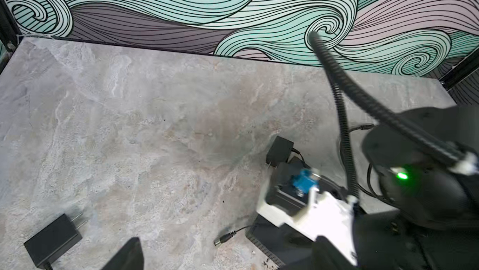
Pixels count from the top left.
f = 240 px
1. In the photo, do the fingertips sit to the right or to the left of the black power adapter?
right
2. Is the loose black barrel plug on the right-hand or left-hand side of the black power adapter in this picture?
right
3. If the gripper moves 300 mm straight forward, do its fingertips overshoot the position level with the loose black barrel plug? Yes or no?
yes
